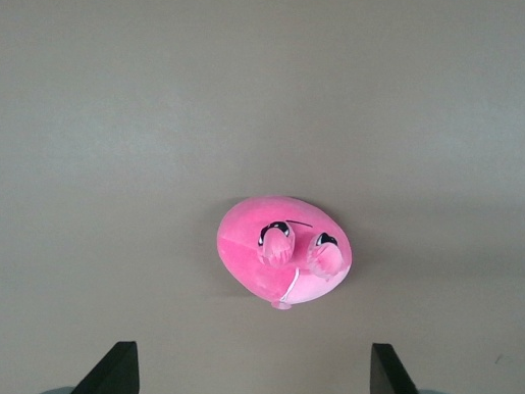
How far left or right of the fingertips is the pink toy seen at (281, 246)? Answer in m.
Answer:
right: 0.013 m
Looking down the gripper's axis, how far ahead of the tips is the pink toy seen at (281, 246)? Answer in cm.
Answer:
about 30.0 cm
